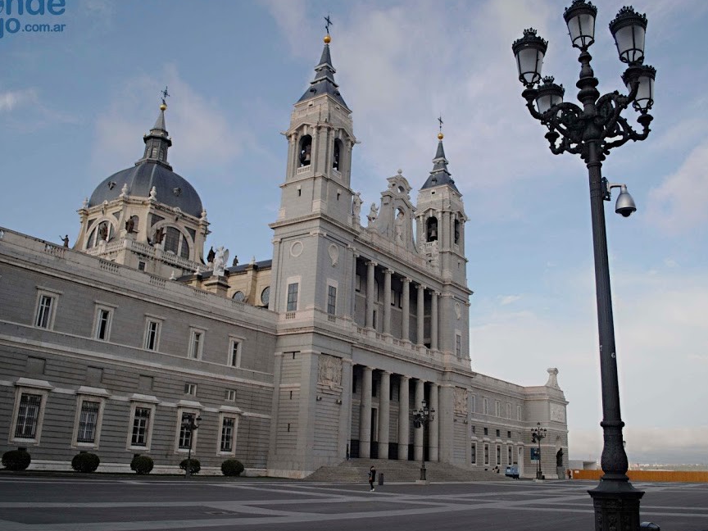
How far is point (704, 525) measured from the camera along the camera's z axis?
66.8ft

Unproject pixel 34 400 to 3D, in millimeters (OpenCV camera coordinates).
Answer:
(-16188, 6820, 33997)

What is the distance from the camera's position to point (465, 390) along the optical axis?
221 ft

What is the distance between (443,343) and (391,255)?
40.6ft

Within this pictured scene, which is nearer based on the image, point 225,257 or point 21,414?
point 21,414

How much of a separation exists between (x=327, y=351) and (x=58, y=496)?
29797 mm

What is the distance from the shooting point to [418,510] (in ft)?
80.2

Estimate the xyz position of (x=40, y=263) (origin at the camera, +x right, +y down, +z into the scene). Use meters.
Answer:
(-16.37, -0.11, 35.03)

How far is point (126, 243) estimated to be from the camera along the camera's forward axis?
75.8m

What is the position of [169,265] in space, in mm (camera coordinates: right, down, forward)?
(-22063, -53, 79803)

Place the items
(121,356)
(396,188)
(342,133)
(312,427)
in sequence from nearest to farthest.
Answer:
(121,356) < (312,427) < (342,133) < (396,188)

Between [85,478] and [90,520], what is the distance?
57.3ft

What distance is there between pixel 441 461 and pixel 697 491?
71.7 feet

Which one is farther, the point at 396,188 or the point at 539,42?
the point at 396,188

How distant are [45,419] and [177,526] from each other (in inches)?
893

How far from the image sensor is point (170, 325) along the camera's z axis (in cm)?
4179

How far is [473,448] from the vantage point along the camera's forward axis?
78.0 metres

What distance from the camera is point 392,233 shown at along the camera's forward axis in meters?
62.8

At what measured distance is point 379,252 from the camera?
58772 millimetres

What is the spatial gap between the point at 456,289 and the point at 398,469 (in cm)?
2271

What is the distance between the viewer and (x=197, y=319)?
43.6 meters

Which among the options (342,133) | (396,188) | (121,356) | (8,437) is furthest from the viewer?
(396,188)

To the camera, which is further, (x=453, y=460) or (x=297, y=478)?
(x=453, y=460)
